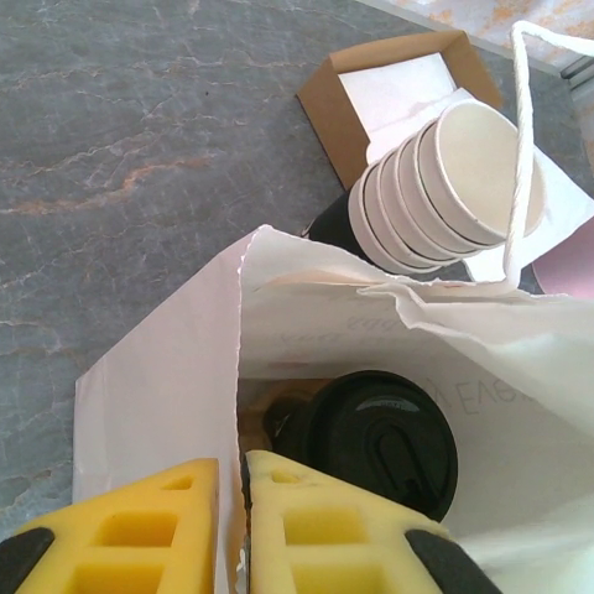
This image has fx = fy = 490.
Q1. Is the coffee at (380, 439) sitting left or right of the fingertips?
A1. right

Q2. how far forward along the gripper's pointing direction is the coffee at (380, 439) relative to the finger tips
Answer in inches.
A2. 4.7

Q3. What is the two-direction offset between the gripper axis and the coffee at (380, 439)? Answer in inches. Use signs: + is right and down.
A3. 2.9, 3.9

